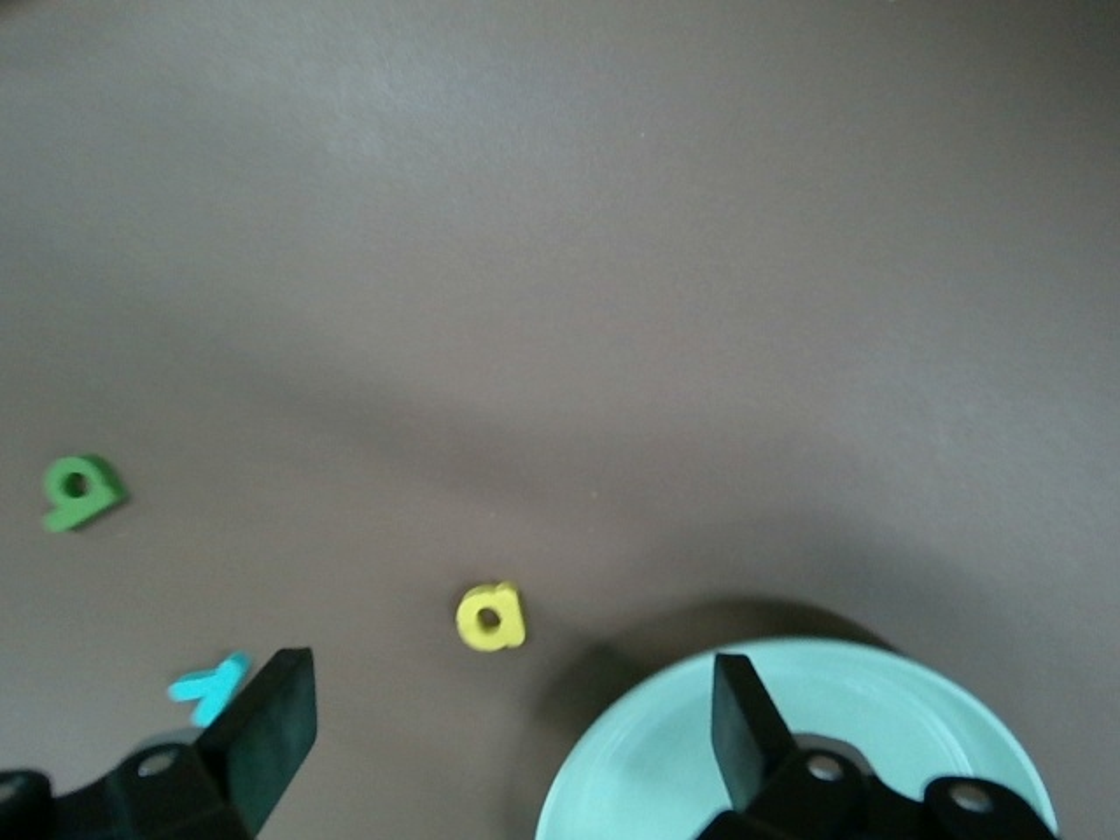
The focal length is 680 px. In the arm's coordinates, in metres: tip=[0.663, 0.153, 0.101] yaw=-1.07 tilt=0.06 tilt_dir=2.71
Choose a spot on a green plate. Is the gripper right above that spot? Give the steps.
Green plate: at (639, 777)
Going straight down, the gripper lands at: (547, 534)
Gap right in the image ≈ 0.036 m
Gap up in the image ≈ -0.101 m
Image right, in the arm's axes = (cos(yaw), sin(yaw)) = (cos(-1.07), sin(-1.07)) = (0.480, -0.877)
Image up, in the arm's axes = (-sin(yaw), cos(yaw)) = (0.877, 0.480)
Move = gap right × image right + gap up × image up = 0.036 × (0.480, -0.877) + (-0.101) × (0.877, 0.480) = (-0.071, -0.080) m
Goal = tip + move = (0.663, 0.153) + (-0.071, -0.080) = (0.592, 0.073) m
Length of the move = √((-0.071)² + (-0.080)²) = 0.107 m
Lined up (within 0.02 m)? 0.107 ≥ 0.02, so no
